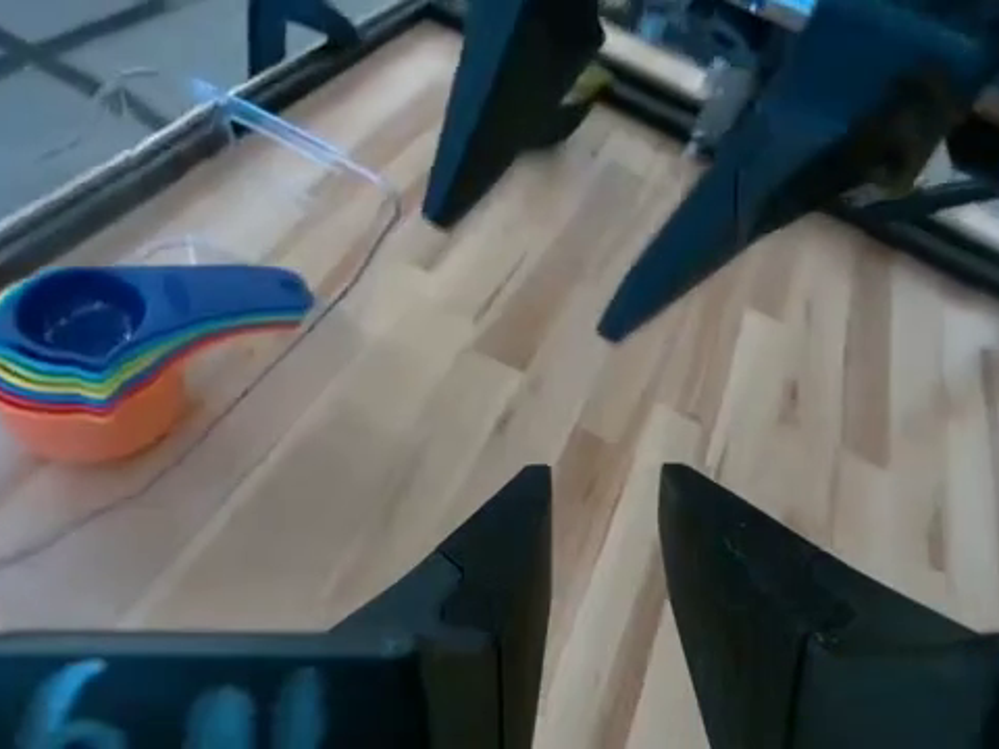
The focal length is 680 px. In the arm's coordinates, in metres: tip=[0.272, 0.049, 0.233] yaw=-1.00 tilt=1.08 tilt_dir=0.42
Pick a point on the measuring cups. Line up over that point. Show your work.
Measuring cups: at (80, 363)
Going straight down, the gripper lands: below the image
Offset right in the image ≈ -0.173 m
Offset up in the image ≈ 0.135 m
Image right, in the arm's axes = (cos(yaw), sin(yaw)) = (cos(-1.00), sin(-1.00)) = (0.540, -0.841)
Image up, in the arm's axes = (-sin(yaw), cos(yaw)) = (0.841, 0.540)
Move = offset right × image right + offset up × image up = -0.173 × (0.540, -0.841) + 0.135 × (0.841, 0.540) = (0.020, 0.218) m
New position = tip + move = (0.272, 0.049) + (0.020, 0.218) = (0.292, 0.267) m
Length of the move = √(0.020² + 0.218²) = 0.219 m
Lined up before moving (within 0.02 m)? 0.219 ≥ 0.02, so no
